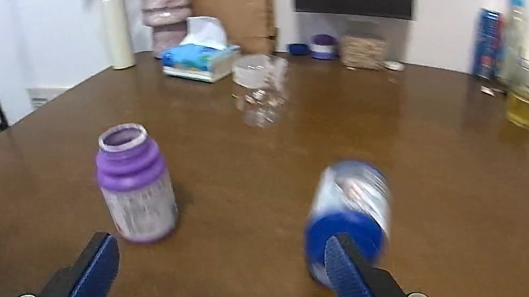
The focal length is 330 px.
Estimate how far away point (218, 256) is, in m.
0.27
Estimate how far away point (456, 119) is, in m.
0.43
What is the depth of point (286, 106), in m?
0.51
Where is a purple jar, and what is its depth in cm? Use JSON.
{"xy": [136, 191], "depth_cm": 25.4}
